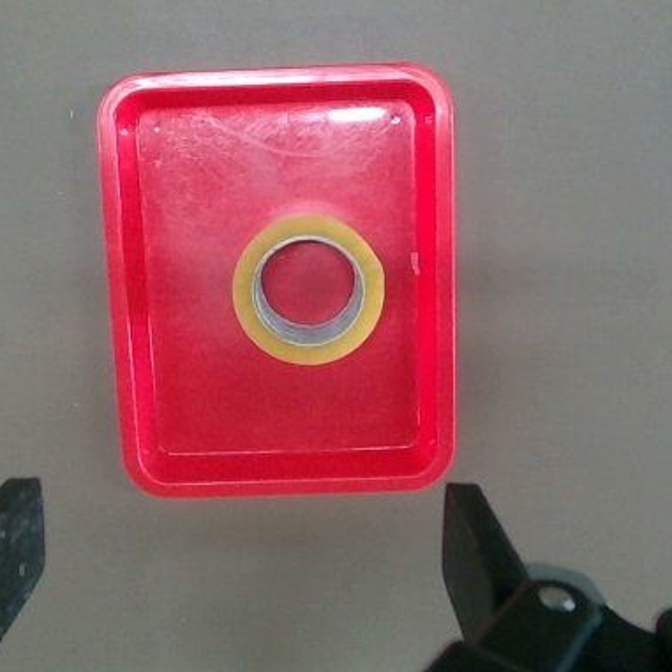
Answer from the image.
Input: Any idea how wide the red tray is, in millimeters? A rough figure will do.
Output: 266 millimeters.
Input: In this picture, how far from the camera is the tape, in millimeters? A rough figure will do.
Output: 554 millimeters.
